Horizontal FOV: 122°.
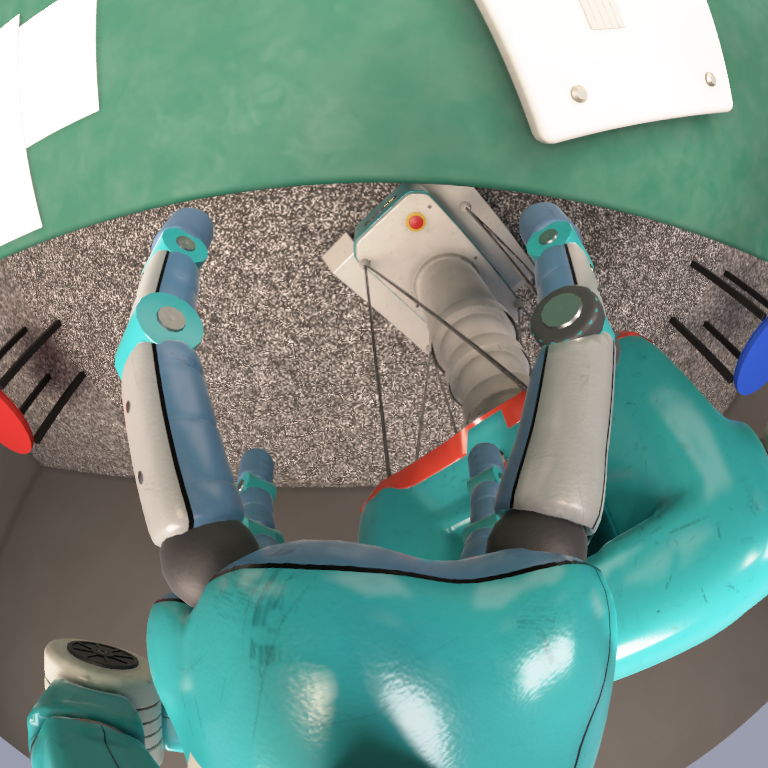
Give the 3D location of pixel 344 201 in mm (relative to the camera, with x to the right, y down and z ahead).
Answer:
(-114, -527, 948)

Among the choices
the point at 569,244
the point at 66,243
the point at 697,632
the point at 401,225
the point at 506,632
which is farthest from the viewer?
the point at 66,243

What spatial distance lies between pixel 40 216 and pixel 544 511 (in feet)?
1.66

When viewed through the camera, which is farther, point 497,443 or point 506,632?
point 497,443

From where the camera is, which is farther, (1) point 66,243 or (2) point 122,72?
(1) point 66,243

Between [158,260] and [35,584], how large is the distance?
245.0cm

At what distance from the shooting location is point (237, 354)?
126.8cm

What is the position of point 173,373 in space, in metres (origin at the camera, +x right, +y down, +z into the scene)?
(-0.034, -0.002, 0.052)

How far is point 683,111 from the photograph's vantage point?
0.611ft

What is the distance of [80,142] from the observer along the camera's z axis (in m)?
0.21

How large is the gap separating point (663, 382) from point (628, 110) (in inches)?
9.49

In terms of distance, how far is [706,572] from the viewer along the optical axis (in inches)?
5.15

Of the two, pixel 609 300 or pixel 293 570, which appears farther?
pixel 609 300

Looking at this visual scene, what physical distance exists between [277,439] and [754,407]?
112.82 inches

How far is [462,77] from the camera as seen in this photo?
220 mm

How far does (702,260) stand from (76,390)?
2933 mm

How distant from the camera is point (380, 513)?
1.339 feet

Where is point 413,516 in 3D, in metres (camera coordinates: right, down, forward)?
(0.034, 0.152, 0.393)

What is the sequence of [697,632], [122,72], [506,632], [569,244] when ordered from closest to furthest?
[506,632], [569,244], [697,632], [122,72]

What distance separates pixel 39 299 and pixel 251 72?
5.155 ft

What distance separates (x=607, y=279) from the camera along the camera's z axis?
1.12 meters

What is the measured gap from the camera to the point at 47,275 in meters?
0.95

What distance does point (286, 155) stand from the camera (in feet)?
0.85
